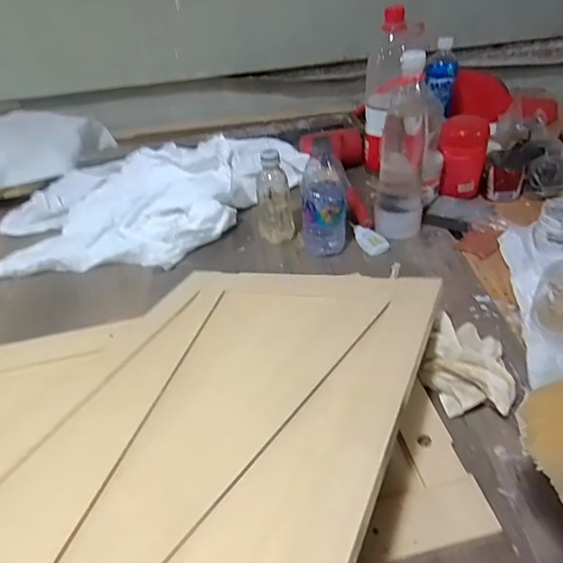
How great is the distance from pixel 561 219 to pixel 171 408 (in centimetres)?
60.4

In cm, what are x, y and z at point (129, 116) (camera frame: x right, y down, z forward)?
(-41.4, -44.9, 123.1)

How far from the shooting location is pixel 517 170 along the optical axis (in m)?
0.82

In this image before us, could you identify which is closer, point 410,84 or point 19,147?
point 410,84

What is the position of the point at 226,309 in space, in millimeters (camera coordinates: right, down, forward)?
(-73, 36, 599)

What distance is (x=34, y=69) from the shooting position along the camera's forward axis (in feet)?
4.02

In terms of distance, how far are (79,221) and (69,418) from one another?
0.47 metres

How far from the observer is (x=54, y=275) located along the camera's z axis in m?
0.77

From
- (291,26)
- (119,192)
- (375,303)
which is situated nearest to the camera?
(375,303)

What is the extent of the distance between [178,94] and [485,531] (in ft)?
3.90

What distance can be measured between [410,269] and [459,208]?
0.15m

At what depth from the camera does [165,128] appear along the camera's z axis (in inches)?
47.67

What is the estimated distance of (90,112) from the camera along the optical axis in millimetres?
1240

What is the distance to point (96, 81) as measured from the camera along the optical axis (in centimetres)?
125.5

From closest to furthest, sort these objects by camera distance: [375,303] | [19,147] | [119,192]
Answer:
[375,303] < [119,192] < [19,147]

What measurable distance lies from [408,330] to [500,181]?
502 millimetres

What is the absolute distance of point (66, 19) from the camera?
116.5cm

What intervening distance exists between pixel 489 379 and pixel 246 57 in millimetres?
1057

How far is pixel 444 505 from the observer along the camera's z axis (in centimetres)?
42.7

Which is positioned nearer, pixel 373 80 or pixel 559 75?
pixel 373 80

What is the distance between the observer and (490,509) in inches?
16.45

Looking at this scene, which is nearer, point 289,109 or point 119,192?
point 119,192

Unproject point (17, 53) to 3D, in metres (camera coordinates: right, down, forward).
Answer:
(-0.700, -0.606, 1.201)
